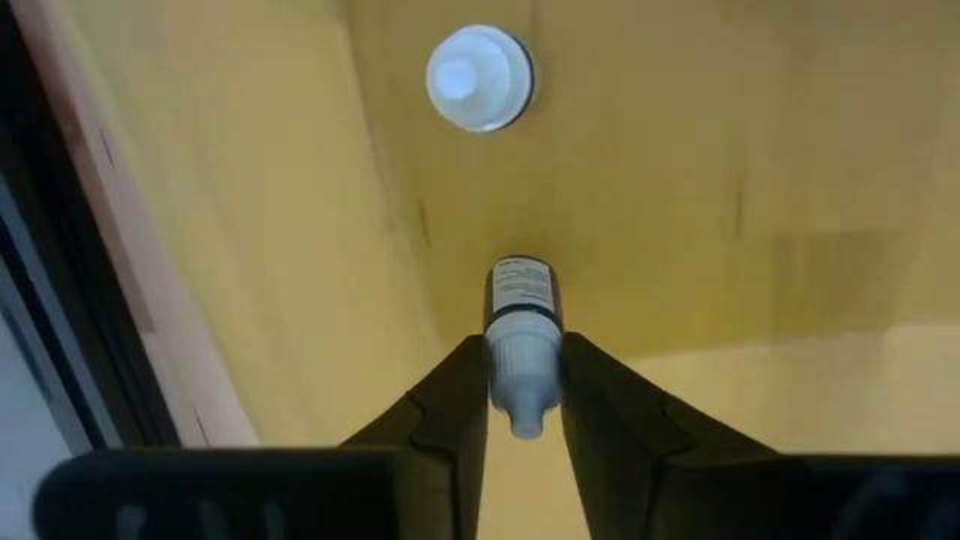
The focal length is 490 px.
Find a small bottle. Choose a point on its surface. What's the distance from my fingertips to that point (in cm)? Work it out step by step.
Where the fingertips would meet: pixel (528, 359), depth ≈ 11.0 cm
Small bottle: pixel (522, 344), depth ≈ 9.8 cm
Ahead = object depth - fingertip depth = 9.8 - 11.0 = -1.2 cm
Right of the fingertips ≈ -0.2 cm
Down from the fingertips ≈ -0.5 cm
Straight-line distance = √(ahead² + right² + down²) = √((-1.2)² + (-0.2)² + (-0.5)²) = 1.3 cm
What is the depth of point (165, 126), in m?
0.130
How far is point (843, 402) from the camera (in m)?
0.128
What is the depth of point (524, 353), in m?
0.096
